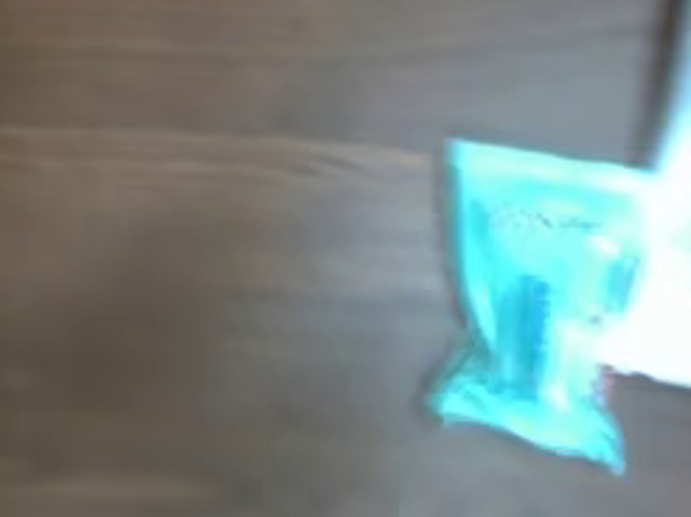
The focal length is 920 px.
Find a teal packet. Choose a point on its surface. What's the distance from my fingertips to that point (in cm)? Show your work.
Where the fingertips would meet: at (213, 505), depth: about 9.5 cm
Teal packet: at (546, 209), depth: about 40.1 cm
Ahead = object depth - fingertip depth = 40.1 - 9.5 = 30.6 cm
Right of the fingertips: about 14.3 cm
Down from the fingertips: about -2.2 cm
Total distance = sqrt(ahead^2 + right^2 + down^2) = sqrt(30.6^2 + 14.3^2 + (-2.2)^2) = 33.8 cm
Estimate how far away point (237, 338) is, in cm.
42.9
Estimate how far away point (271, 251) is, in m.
0.43
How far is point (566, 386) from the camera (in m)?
0.38
